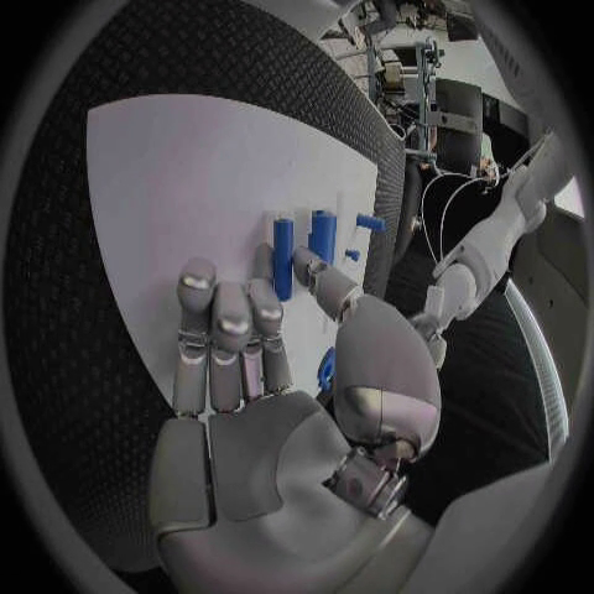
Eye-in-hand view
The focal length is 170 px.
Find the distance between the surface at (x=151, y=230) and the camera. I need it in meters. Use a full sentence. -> In camera coordinates, the surface at (x=151, y=230) has a depth of 0.069 meters.
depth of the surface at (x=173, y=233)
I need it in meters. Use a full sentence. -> From the viewpoint of this photo, the surface at (x=173, y=233) is 0.079 meters away.
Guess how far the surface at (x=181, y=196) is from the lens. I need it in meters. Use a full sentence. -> Judging by eye, the surface at (x=181, y=196) is 0.076 meters from the camera.
